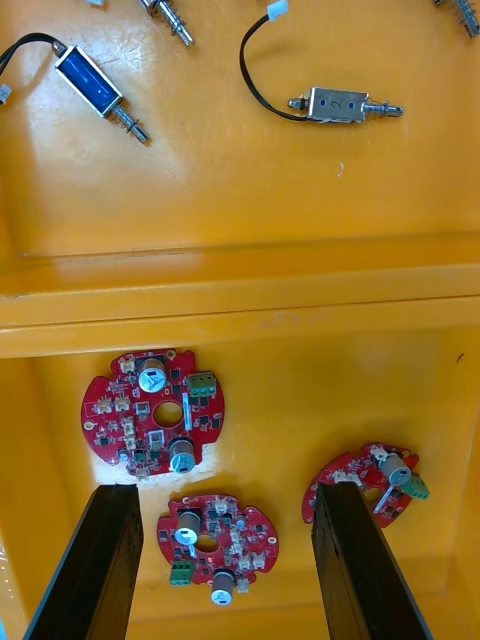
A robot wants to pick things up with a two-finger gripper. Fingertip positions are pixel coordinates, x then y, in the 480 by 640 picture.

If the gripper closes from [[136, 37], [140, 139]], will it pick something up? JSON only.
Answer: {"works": false, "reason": "slips"}

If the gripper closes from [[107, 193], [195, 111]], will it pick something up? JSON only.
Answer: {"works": false, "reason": "slips"}

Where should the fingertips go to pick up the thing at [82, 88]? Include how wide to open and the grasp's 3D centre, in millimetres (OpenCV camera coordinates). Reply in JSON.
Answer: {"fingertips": [[86, 130], [135, 75]], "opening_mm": 38, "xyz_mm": [-62, -107, 202]}

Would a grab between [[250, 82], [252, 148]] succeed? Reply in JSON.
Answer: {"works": false, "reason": "misses"}

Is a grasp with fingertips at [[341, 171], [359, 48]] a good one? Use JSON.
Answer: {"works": true}

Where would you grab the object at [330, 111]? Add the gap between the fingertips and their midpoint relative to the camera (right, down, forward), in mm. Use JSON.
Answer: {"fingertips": [[338, 146], [346, 71]], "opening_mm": 37, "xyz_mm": [60, -108, 210]}

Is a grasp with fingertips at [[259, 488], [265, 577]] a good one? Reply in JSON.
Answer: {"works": true}

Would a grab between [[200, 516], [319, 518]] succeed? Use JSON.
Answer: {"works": false, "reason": "finger_hits_object"}

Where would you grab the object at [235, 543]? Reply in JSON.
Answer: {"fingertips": [[160, 515], [282, 517]]}

